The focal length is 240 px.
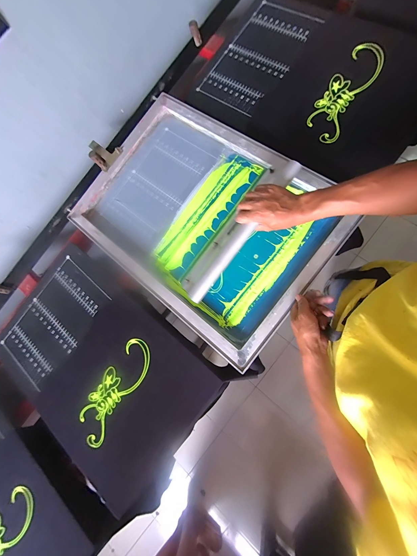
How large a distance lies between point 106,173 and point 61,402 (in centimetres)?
63.8

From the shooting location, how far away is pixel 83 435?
61.2 centimetres

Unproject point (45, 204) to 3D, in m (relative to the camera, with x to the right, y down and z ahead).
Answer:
(-0.503, -0.230, 0.767)

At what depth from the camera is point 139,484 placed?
1.893 ft

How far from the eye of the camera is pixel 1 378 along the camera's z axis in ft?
2.39

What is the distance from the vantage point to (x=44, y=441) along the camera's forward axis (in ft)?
2.14

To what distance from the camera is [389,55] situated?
551 mm

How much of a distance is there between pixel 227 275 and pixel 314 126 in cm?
43.8

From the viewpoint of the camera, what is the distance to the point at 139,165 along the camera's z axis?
2.331ft

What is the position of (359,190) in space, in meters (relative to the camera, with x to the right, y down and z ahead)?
(0.250, -0.144, 0.383)

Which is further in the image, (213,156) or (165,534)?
(165,534)

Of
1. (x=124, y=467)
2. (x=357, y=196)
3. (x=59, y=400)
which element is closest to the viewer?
(x=357, y=196)

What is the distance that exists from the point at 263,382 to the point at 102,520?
0.87m

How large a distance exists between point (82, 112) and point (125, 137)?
5.74 inches

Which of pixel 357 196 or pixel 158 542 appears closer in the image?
pixel 357 196

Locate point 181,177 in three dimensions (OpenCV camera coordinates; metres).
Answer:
(-0.072, -0.281, 0.672)

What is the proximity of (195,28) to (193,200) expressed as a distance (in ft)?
1.64

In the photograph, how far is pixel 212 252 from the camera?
538 mm

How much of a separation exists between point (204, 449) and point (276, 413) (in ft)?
1.40

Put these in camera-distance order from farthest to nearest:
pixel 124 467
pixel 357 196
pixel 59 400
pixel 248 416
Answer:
pixel 248 416, pixel 59 400, pixel 124 467, pixel 357 196

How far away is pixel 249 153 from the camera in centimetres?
60.6

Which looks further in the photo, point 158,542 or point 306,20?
point 158,542

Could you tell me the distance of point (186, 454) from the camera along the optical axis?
1.25 meters
